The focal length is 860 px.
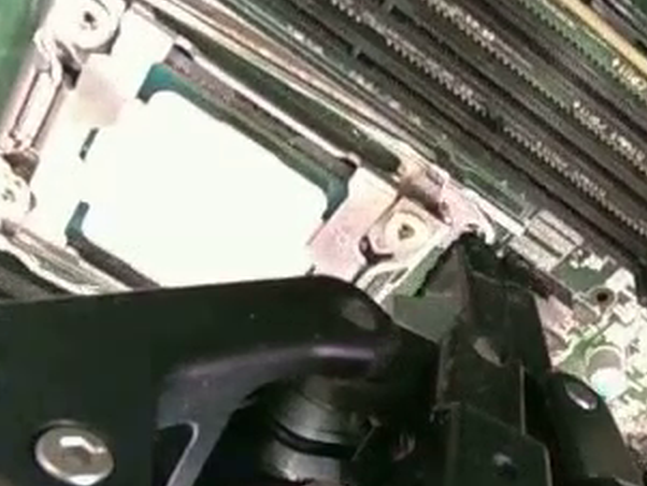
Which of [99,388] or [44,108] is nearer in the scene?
[99,388]

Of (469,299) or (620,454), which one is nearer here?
(620,454)

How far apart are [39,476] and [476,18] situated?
110mm

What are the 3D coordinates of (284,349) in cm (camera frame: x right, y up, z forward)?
(-0.4, -1.2, 9.8)

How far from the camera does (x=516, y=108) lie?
6.18 inches

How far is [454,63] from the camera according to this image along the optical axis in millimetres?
154

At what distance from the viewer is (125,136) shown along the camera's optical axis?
0.558ft

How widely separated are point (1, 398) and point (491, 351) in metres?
0.071

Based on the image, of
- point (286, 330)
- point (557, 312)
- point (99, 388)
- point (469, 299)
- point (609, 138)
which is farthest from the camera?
point (557, 312)

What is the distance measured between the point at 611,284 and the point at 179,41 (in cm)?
9.8

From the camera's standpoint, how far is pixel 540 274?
0.581 ft

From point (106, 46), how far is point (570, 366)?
0.383ft

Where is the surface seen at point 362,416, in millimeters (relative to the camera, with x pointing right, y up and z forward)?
(5, -23, 110)

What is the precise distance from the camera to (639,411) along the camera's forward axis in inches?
7.60

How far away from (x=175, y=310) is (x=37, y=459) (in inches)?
1.12

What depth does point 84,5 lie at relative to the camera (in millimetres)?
158

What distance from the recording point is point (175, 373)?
86 millimetres

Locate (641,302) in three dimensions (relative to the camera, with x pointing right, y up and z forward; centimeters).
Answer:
(6.2, -1.1, 16.1)

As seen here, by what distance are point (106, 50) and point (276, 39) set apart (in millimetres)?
31

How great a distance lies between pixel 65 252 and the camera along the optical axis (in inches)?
7.63

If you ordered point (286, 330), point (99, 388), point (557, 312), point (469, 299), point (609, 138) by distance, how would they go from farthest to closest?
point (557, 312)
point (609, 138)
point (469, 299)
point (286, 330)
point (99, 388)

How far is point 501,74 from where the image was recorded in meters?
0.154

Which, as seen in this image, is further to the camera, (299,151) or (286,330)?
(299,151)
